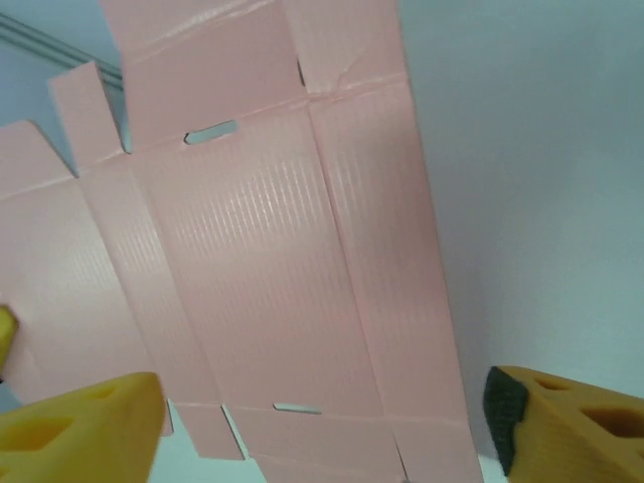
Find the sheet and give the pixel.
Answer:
(263, 262)

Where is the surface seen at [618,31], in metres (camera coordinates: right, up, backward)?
(0.146, 0.104, -0.193)

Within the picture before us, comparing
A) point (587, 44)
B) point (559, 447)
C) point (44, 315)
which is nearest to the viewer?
point (559, 447)

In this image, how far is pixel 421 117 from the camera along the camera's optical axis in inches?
10.50

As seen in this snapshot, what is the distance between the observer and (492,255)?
217 millimetres

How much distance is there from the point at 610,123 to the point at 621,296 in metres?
0.083

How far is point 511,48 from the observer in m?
0.230

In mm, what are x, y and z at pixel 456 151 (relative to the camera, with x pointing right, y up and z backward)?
(82, 56, -244)

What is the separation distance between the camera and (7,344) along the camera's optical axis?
0.242 meters

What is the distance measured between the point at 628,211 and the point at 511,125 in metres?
0.076

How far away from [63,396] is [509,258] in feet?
0.665

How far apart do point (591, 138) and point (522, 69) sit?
0.194ft

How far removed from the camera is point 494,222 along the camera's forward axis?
219 millimetres

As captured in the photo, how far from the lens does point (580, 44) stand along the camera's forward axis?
204 millimetres

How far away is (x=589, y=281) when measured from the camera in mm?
183

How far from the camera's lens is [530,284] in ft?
0.658

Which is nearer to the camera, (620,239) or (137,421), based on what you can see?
(137,421)

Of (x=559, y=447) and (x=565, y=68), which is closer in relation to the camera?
(x=559, y=447)
